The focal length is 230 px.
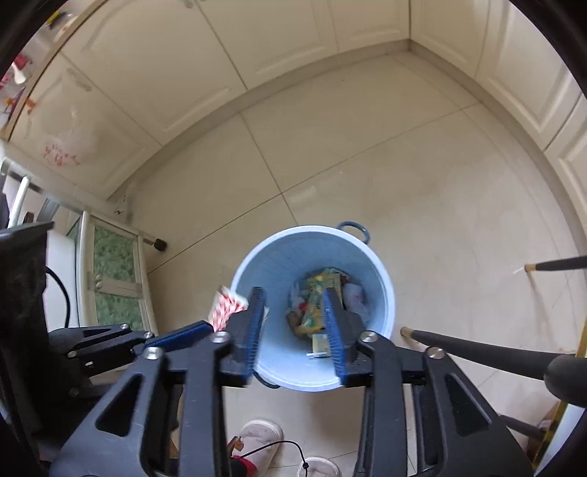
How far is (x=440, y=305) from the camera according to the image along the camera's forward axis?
46.7cm

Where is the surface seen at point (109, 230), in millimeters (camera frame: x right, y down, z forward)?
(-538, -14, 512)

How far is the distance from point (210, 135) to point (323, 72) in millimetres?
560

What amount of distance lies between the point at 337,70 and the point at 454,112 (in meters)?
0.531

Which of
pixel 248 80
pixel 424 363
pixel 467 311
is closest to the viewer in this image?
pixel 424 363

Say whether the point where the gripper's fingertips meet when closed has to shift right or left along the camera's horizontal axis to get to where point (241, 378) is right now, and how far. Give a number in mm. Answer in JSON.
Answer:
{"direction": "left", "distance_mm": 19}

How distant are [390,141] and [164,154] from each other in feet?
2.945

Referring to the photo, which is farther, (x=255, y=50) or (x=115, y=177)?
(x=115, y=177)

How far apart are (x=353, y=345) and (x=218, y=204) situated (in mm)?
710

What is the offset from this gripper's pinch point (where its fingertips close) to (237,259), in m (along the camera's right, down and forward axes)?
(-0.159, 0.037, 0.519)

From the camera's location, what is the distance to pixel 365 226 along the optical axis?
58.7 centimetres

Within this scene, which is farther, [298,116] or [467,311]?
[298,116]

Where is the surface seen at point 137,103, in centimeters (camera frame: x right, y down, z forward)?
(-54.5, -46.7, 56.3)

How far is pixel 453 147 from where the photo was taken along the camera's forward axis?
575 mm

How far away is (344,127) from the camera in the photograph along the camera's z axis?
2.290 feet

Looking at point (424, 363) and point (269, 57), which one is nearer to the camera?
point (424, 363)

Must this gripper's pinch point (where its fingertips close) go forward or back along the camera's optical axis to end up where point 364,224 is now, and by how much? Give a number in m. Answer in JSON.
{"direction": "forward", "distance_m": 0.460}

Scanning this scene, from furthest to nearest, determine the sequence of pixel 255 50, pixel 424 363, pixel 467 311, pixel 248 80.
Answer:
pixel 248 80
pixel 255 50
pixel 467 311
pixel 424 363

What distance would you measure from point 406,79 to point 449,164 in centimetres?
46.9

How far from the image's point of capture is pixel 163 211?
2.582 ft

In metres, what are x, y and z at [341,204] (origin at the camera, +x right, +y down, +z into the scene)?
(0.141, -0.087, 0.622)

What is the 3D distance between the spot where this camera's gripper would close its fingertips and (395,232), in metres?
0.513

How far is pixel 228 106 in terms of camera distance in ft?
2.564

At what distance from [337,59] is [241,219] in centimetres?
79.1

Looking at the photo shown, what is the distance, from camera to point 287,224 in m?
0.645

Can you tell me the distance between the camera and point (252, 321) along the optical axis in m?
0.101

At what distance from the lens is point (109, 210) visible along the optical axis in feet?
2.695
